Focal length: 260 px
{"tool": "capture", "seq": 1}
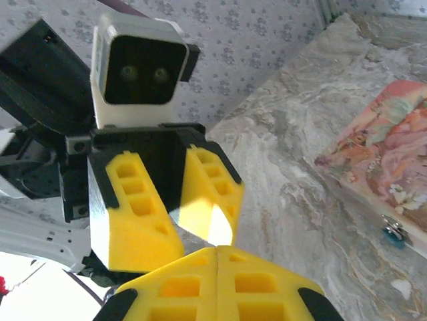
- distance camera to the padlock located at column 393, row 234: 30.1 cm
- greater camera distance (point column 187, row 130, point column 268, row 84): point column 268, row 84
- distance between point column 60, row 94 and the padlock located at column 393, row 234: 36.8 cm
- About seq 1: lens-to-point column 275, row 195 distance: 48.1 cm
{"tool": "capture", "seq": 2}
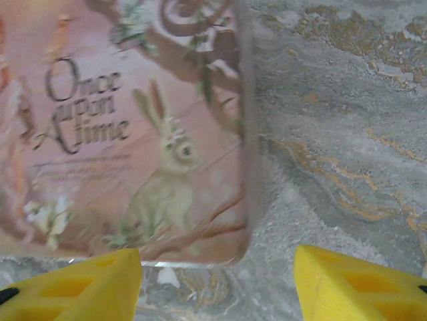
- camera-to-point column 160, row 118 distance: 13.7 cm
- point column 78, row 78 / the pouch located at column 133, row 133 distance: 5.4 cm
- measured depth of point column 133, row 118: 14.3 cm
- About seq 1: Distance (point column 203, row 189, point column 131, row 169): 3.9 cm
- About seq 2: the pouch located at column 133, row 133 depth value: 14.3 cm
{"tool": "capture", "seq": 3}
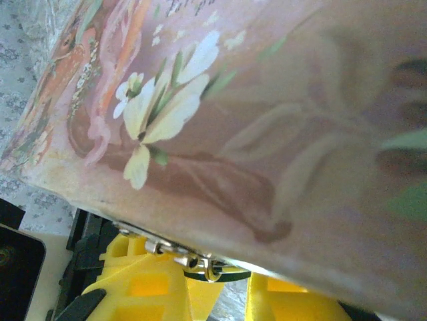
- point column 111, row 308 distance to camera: 5.7 cm
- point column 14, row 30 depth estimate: 58.7 cm
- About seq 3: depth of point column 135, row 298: 6.0 cm
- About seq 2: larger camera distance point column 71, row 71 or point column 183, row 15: point column 71, row 71
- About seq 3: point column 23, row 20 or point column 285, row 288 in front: point column 285, row 288
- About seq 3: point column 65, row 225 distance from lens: 66.2 cm
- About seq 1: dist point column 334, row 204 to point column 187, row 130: 32.8 cm
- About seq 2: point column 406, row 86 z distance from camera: 17.6 cm
